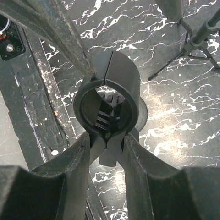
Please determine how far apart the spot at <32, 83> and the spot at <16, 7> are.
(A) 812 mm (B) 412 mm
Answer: (B)
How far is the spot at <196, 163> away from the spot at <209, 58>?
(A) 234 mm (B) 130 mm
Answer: (A)
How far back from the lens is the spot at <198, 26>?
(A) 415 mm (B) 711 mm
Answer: (A)
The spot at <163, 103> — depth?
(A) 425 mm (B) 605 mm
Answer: (A)
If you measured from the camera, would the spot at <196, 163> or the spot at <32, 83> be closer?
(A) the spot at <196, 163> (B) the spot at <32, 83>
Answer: (A)
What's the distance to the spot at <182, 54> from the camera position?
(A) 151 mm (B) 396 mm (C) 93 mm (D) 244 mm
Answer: (B)
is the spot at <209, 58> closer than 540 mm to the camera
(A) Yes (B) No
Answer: (A)
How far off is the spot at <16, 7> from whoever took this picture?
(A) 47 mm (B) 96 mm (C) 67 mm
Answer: (B)
